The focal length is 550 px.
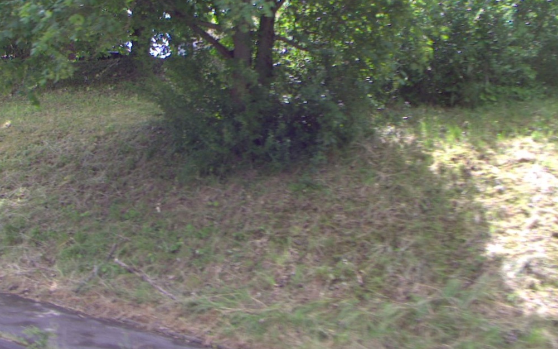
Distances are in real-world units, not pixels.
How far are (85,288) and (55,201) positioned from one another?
2893 mm

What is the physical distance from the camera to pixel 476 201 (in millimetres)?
7206

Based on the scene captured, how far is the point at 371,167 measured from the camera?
8307mm

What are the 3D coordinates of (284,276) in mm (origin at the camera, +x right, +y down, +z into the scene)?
(48, 1154, 6450)

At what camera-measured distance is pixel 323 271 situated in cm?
639

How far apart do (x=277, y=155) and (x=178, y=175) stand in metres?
1.70

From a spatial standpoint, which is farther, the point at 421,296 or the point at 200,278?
the point at 200,278

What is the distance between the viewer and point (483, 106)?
10.7 metres

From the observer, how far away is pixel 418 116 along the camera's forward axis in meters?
10.6

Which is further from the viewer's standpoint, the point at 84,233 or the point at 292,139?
the point at 292,139

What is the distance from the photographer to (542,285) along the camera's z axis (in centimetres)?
588

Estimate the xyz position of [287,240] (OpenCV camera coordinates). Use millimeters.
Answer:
(101, 817, 7081)

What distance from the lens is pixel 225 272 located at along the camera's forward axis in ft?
21.7

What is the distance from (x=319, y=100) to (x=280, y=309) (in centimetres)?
319

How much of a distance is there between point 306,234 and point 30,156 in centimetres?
634

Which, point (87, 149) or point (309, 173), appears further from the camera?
point (87, 149)

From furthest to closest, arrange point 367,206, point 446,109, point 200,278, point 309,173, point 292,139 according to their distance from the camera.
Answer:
point 446,109 > point 292,139 > point 309,173 > point 367,206 > point 200,278

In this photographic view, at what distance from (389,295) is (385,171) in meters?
2.50

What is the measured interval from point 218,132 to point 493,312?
519cm

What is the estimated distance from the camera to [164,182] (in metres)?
8.85

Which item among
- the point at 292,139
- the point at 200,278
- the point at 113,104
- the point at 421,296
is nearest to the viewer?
the point at 421,296

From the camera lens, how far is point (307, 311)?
5870 mm

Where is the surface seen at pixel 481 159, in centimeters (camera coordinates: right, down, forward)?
(279, -19, 818)
